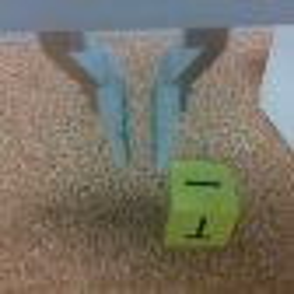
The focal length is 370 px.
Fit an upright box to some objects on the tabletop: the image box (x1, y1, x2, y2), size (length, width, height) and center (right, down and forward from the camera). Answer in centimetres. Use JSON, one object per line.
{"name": "yellow-green cube", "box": [164, 161, 238, 245], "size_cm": [3.6, 3.3, 3.6], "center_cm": [2.7, 3.3, 20.8]}

